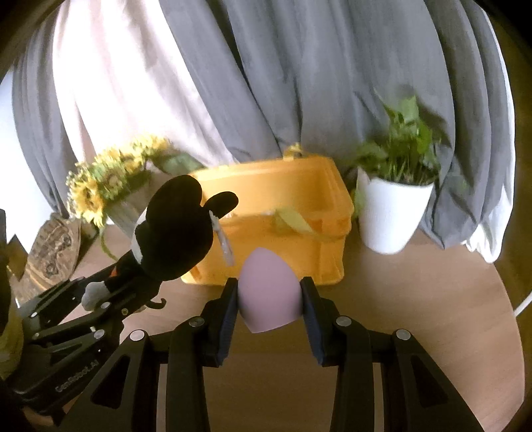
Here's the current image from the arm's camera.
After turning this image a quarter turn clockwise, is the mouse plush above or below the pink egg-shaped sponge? above
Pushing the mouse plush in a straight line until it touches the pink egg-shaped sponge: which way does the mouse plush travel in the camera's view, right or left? right
